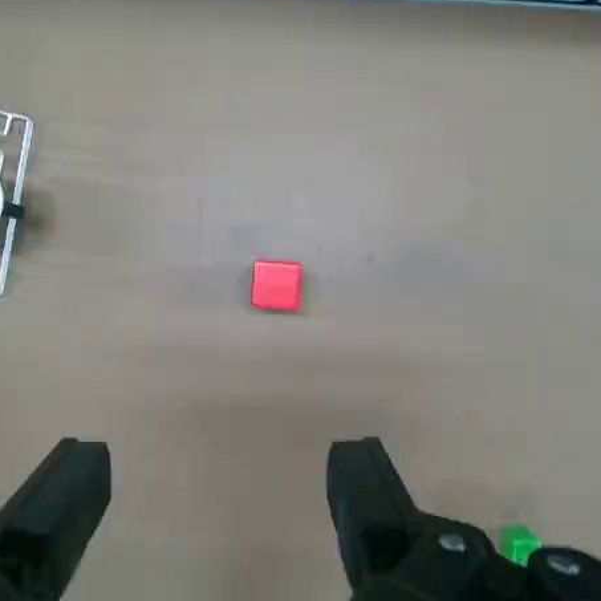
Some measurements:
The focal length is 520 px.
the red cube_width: 0.053 metres
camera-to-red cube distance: 0.593 metres
